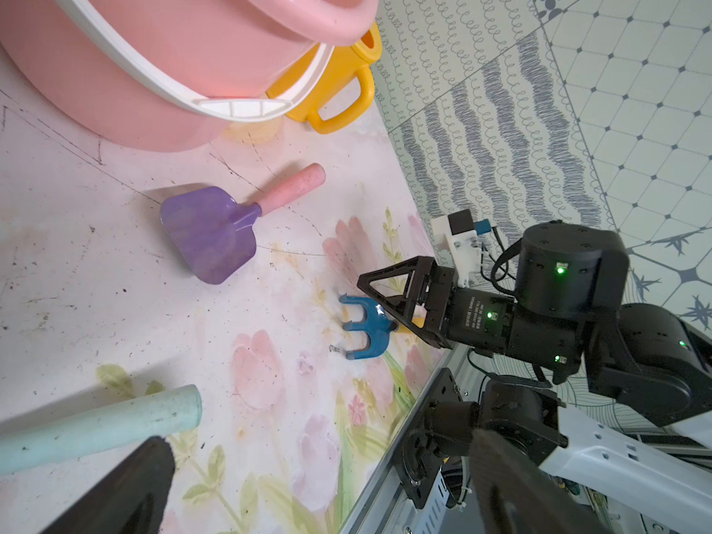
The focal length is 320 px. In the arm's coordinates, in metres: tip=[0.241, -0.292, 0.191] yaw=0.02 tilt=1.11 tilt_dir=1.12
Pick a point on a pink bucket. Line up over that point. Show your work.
Pink bucket: pixel (215, 46)
Going straight down, the gripper lands at: (144, 444)
Gap right in the image ≈ -0.046 m (measured parallel to the ground, though from here the point appears right of the landing spot)
Gap up in the image ≈ 0.175 m
Image right, in the arm's axes = (cos(yaw), sin(yaw)) = (cos(0.02), sin(0.02)) = (1.000, 0.020)
Image up, in the arm's axes = (-sin(yaw), cos(yaw)) = (-0.020, 1.000)
Move = gap right × image right + gap up × image up = -0.046 × (1.000, 0.020) + 0.175 × (-0.020, 1.000) = (-0.050, 0.174) m
Goal = tip + move = (0.241, -0.292) + (-0.050, 0.174) = (0.191, -0.118) m
Distance to move = √((-0.050)² + 0.174²) = 0.181 m
Already lined up (within 0.02 m)? 0.181 ≥ 0.02, so no
